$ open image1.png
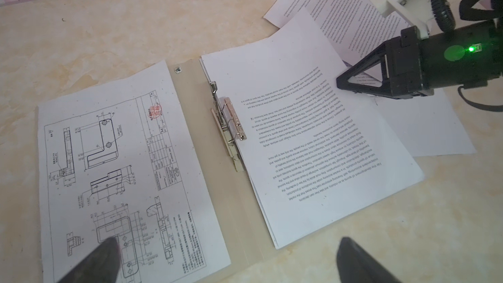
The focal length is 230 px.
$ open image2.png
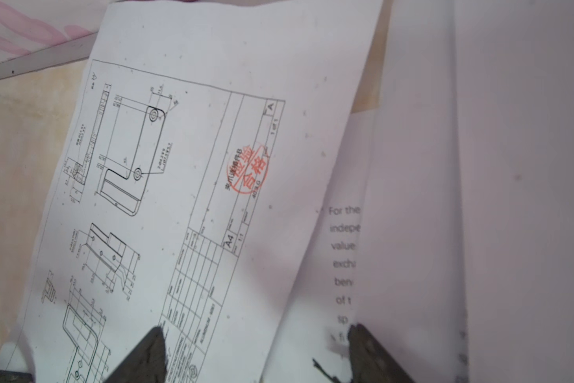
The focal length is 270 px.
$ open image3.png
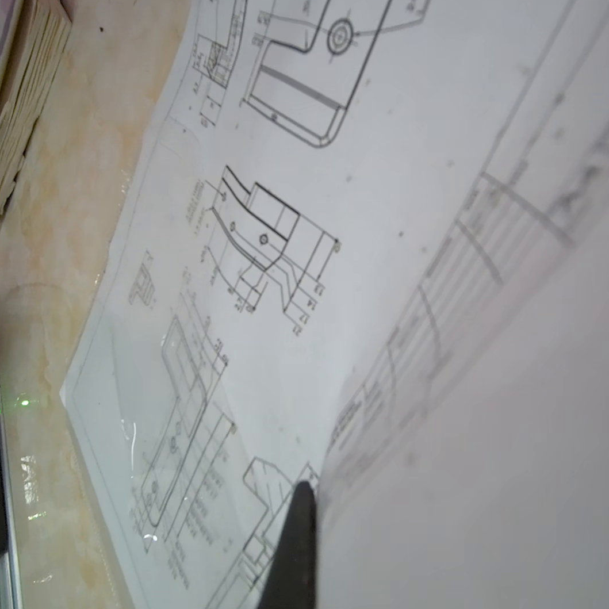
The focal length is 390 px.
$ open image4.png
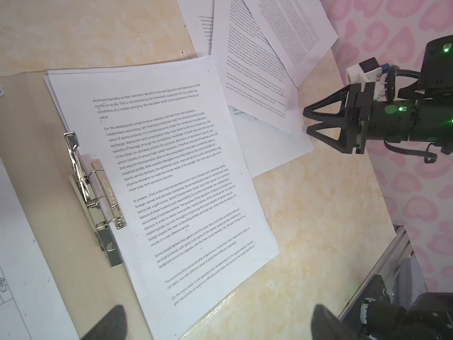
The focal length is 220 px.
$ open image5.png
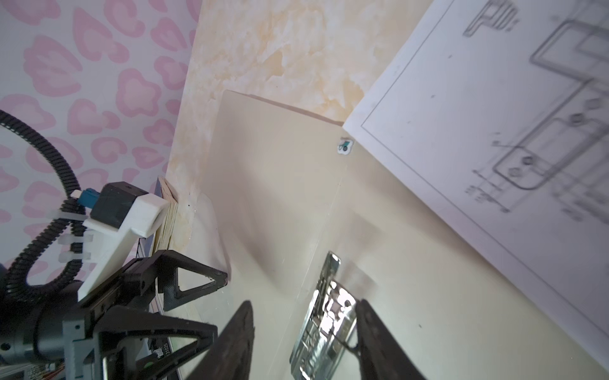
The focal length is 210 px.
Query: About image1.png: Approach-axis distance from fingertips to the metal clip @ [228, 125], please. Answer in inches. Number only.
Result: 9.5
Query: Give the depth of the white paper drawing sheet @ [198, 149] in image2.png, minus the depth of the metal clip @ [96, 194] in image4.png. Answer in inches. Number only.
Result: -3.6
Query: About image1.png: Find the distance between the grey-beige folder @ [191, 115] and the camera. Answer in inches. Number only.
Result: 14.1
